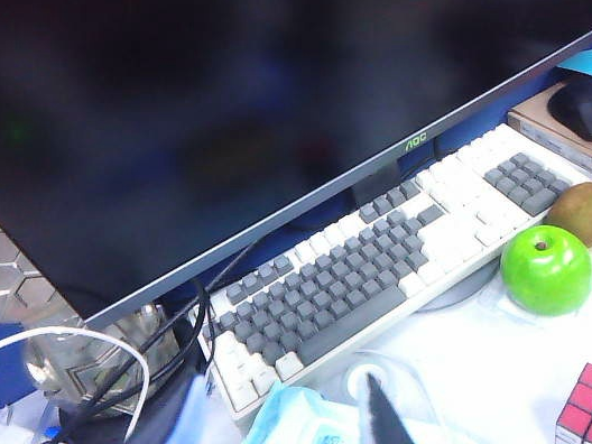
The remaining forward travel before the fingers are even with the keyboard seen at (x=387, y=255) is 36.2 cm.
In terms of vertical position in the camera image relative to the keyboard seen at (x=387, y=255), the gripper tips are further down.
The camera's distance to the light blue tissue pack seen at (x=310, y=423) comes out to 41.7 cm.
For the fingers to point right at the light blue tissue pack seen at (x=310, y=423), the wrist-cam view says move down.
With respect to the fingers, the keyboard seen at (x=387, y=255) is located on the right.
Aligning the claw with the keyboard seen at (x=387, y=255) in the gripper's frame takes 6.7 cm to the right and 25.1 cm down.
